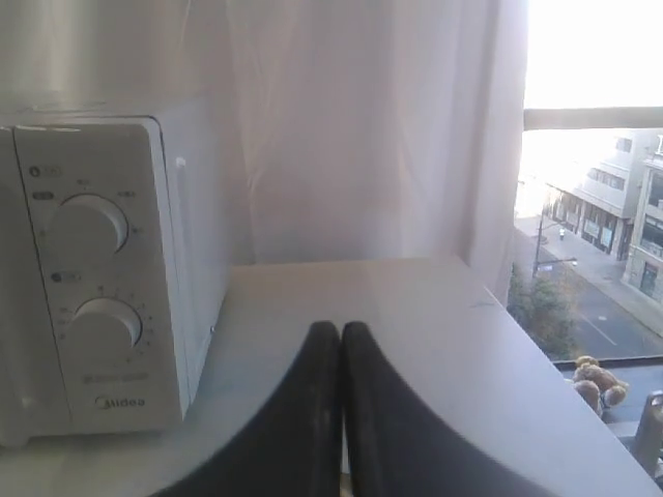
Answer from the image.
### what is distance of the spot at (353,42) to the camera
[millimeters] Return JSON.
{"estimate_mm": 607}

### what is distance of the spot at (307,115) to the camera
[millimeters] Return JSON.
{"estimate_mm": 631}

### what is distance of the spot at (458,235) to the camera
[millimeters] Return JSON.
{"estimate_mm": 707}

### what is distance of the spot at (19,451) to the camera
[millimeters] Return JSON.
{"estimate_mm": 359}

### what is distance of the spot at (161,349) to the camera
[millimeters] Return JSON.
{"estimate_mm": 338}

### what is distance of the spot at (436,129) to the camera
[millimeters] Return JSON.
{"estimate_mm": 647}

